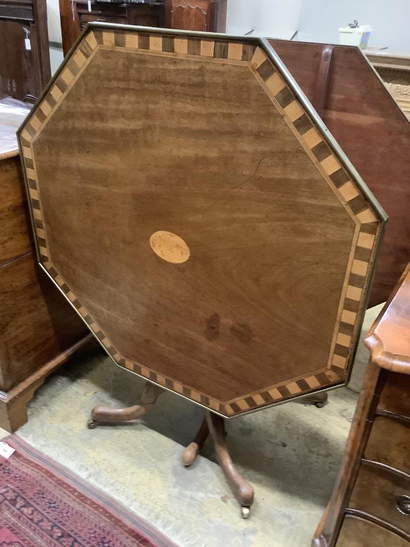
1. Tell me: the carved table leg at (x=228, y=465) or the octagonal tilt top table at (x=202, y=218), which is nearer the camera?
octagonal tilt top table
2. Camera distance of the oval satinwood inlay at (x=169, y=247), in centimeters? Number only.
205.9
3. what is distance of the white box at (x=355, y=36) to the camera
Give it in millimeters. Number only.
3604
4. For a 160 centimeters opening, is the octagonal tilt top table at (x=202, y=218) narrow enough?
yes
